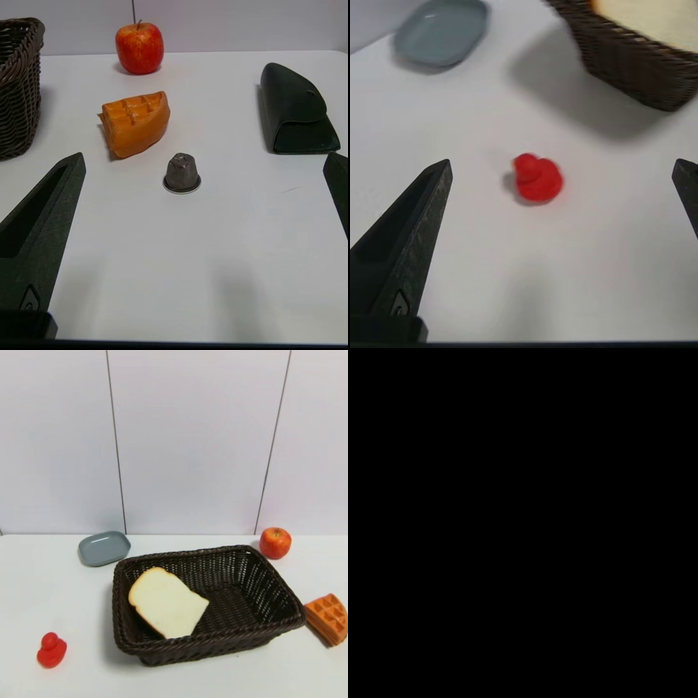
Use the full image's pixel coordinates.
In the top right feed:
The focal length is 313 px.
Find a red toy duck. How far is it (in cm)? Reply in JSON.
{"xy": [538, 177], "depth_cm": 29.9}
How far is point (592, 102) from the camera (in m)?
0.363
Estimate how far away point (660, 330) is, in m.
0.246
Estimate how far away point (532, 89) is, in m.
0.389
